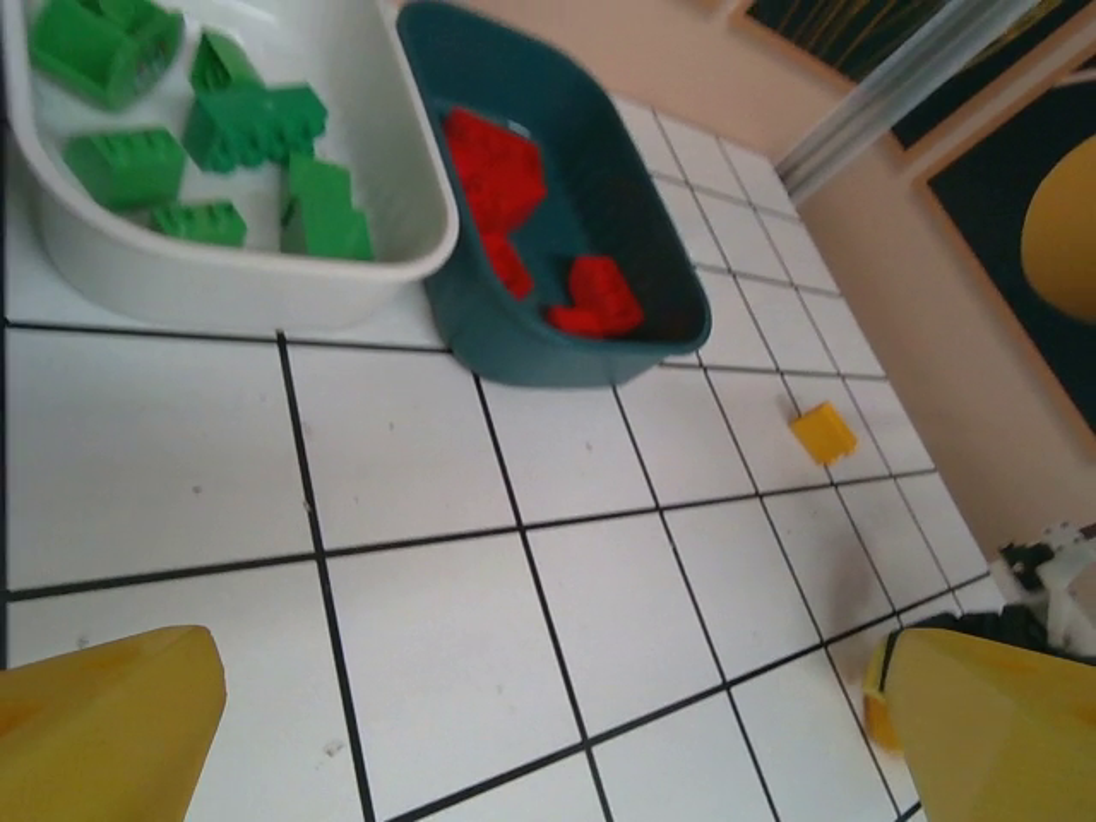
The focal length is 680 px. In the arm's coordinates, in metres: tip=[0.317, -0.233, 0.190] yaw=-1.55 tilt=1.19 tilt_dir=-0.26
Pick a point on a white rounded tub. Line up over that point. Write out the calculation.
White rounded tub: pixel (208, 290)
Where the gripper would land: (228, 799)
Error right in the picture: about -0.061 m
Error up in the picture: about 0.159 m
Picture right, in the arm's axes = (cos(yaw), sin(yaw)) = (cos(-1.55), sin(-1.55)) = (0.021, -1.000)
Picture up, in the arm's axes = (-sin(yaw), cos(yaw)) = (1.000, 0.021)
Move = error right * picture right + error up * picture up = -0.061 * (0.021, -1.000) + 0.159 * (1.000, 0.021) = (0.158, 0.064) m
New position = tip + move = (0.317, -0.233) + (0.158, 0.064) = (0.475, -0.169) m
Length of the move = sqrt(0.158^2 + 0.064^2) = 0.170 m
Lined up before the move (within 0.02 m)? 0.170 >= 0.02, so no
